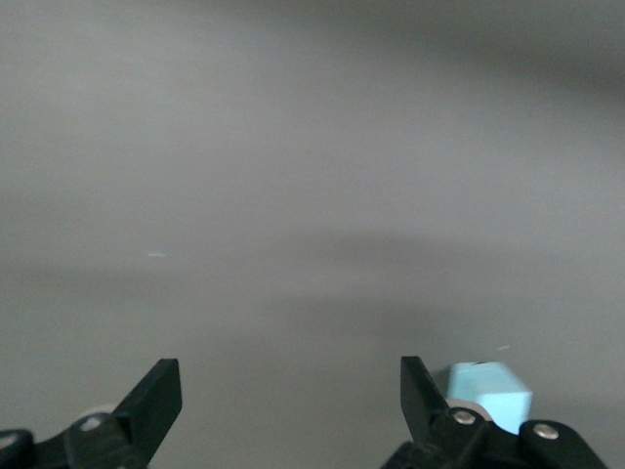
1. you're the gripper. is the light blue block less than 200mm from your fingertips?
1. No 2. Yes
1.
